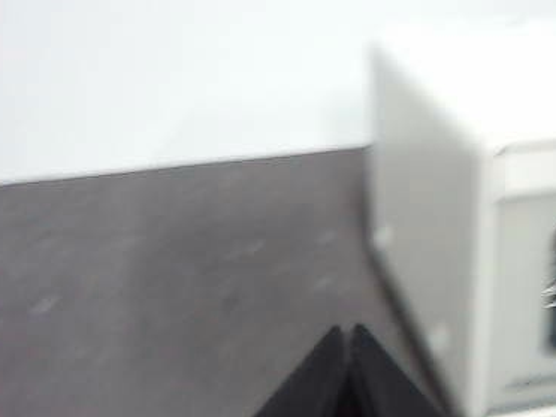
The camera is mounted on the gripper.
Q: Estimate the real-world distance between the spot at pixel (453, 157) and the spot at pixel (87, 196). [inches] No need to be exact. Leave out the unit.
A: 19
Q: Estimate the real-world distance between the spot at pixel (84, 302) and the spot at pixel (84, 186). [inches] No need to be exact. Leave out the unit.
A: 9
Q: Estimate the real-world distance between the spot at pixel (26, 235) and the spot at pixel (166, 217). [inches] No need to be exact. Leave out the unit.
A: 5
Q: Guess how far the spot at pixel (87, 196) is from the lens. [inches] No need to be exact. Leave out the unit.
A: 28
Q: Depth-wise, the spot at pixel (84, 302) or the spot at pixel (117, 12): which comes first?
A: spot at pixel (84, 302)
